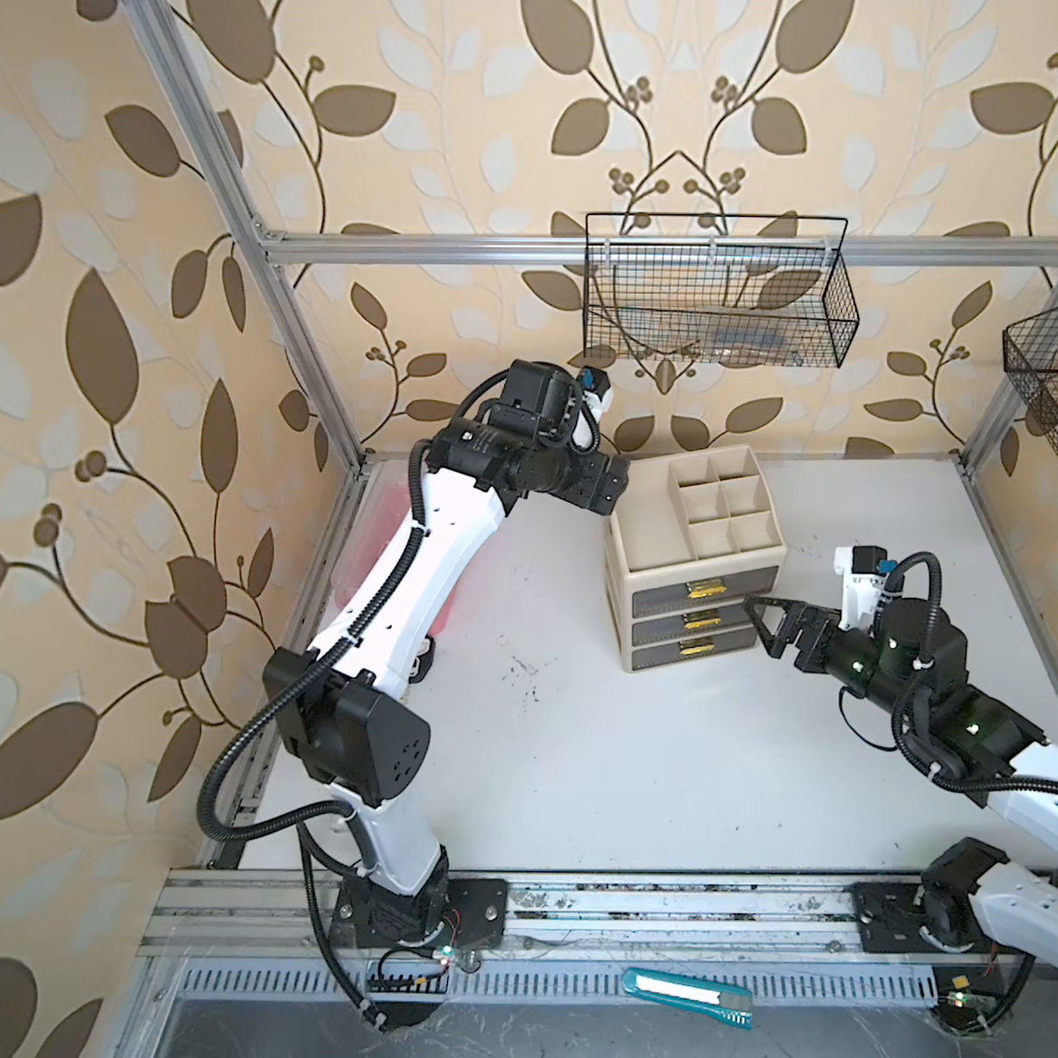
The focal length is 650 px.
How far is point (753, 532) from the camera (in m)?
0.814
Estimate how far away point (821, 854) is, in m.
0.805
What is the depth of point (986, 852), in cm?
66.7
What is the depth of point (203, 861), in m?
0.837
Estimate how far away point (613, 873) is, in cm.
79.3
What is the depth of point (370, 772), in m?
0.467
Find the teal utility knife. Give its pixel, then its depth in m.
(717, 1000), 0.692 m
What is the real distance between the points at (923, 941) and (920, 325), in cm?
87.0
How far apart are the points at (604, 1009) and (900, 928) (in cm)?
34.3
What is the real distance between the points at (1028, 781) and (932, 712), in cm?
9.2
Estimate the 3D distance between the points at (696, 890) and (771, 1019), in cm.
14.2
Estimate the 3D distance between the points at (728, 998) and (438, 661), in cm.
56.8
